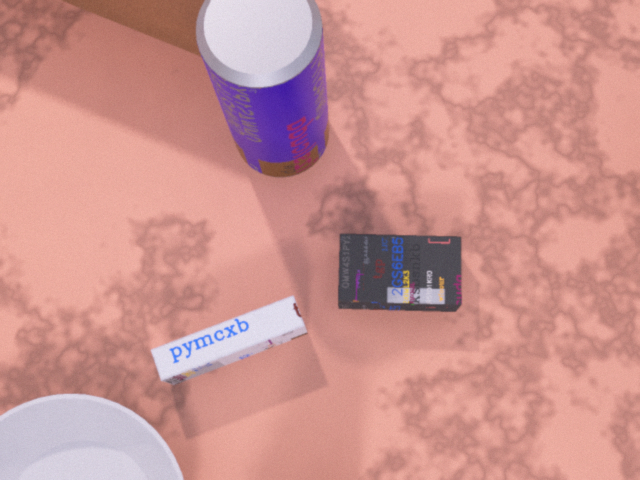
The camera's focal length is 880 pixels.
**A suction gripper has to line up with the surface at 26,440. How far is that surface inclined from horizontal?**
about 49°

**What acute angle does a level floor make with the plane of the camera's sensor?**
about 13°

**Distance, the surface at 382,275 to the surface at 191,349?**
about 102mm

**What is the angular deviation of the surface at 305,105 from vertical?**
about 0°

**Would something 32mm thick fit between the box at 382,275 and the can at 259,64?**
yes

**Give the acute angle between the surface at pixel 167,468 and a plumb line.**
about 32°

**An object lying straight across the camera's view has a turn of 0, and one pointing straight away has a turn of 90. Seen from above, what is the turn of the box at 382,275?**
about 2°

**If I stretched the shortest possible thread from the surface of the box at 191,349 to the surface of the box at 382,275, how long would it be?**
about 20mm

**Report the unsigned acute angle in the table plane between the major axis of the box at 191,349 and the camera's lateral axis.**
about 21°

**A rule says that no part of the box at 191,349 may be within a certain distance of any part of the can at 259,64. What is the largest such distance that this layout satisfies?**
about 71mm

